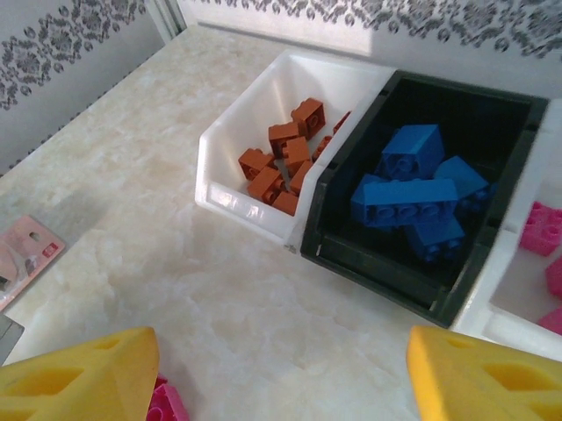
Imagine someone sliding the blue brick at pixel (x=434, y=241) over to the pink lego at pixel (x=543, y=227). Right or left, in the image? right
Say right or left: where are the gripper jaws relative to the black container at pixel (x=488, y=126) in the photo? left
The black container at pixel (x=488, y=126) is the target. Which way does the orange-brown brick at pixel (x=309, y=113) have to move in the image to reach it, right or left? right
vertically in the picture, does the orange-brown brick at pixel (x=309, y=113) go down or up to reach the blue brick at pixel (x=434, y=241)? down
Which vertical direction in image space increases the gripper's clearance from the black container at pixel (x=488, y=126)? down
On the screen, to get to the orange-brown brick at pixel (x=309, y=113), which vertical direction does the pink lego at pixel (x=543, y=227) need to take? up
